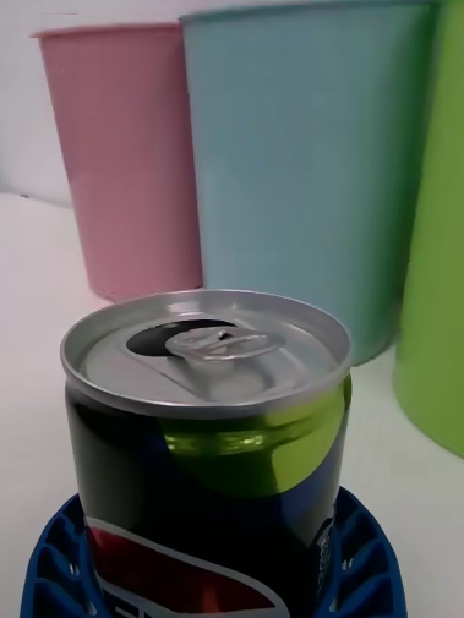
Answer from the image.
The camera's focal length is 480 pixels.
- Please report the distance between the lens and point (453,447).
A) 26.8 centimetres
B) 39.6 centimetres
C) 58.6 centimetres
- A)
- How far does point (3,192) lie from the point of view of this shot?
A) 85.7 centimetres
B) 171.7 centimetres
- A)
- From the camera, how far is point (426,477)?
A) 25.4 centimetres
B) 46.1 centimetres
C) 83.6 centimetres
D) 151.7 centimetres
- A)
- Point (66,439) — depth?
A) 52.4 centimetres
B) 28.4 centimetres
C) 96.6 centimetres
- B)
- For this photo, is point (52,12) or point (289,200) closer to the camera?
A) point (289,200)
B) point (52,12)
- A)
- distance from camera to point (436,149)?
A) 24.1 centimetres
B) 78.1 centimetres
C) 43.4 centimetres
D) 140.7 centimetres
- A)
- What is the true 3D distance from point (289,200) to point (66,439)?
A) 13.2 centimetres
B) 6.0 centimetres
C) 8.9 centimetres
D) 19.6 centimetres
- D)
